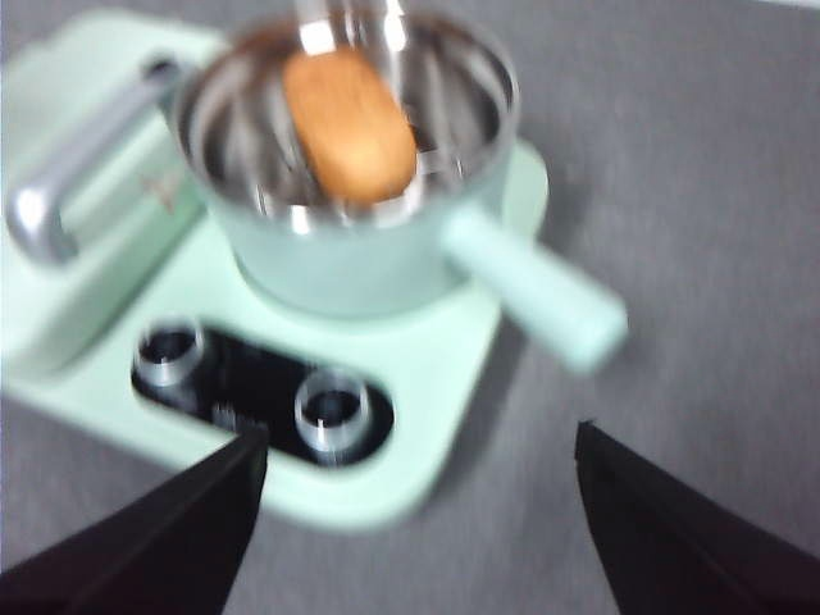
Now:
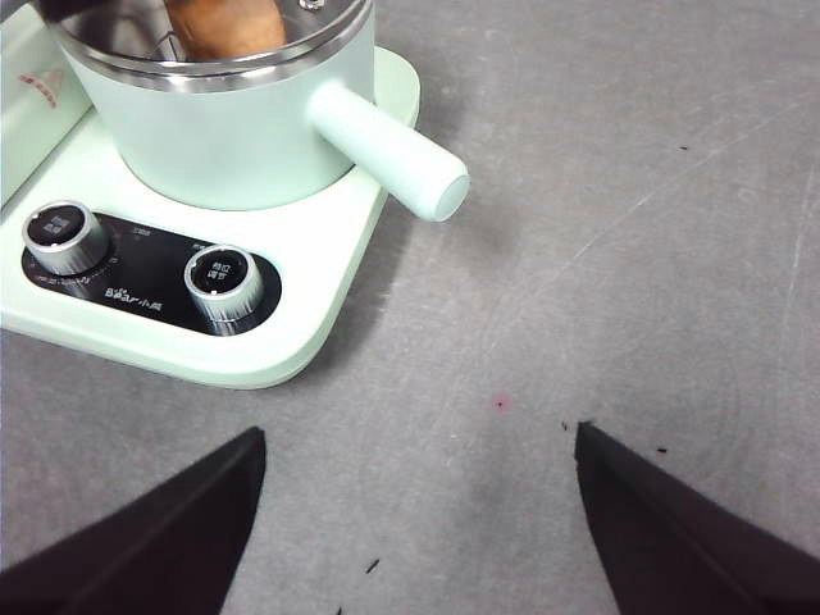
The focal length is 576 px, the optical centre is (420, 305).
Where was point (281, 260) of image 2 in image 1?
[395, 380]
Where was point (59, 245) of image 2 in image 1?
[169, 360]
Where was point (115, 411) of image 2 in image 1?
hidden
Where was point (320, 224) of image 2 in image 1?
[437, 340]
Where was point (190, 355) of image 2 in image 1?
[294, 493]
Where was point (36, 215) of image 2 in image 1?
[147, 326]
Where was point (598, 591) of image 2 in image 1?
out of view
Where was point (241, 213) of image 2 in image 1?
[353, 323]
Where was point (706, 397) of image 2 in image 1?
out of view
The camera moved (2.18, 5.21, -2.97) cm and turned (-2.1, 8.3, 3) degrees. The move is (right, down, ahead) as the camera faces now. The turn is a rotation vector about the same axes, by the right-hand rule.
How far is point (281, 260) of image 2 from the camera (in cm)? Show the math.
Same point in image 1: (395, 380)
Lens distortion: small
With the camera's turn undone = (395, 380) rotated by (2.1, -8.3, -3) degrees = (314, 363)
Disparity in y = 363 − 260 = 103 px
Pixels from centre = 363 − 305 = 58 px
Depth = (focal length × move down − pixels from centre × move ahead) / disparity = (576 × 5.21 − 58 × (-2.97)) / 103 = (3000.96 − (-172.26)) / 103 = 3173.22 / 103 = 30.8 cm
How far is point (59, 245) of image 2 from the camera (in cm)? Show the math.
Same point in image 1: (169, 360)
Lens distortion: small
With the camera's turn undone = (169, 360) rotated by (2.1, -8.3, -3) degrees = (66, 359)
Disparity in y = 359 − 245 = 114 px
Pixels from centre = 359 − 305 = 54 px
Depth = (focal length × move down − pixels from centre × move ahead) / disparity = (576 × 5.21 − 54 × (-2.97)) / 114 = (3000.96 − (-160.38)) / 114 = 3161.34 / 114 = 27.7 cm
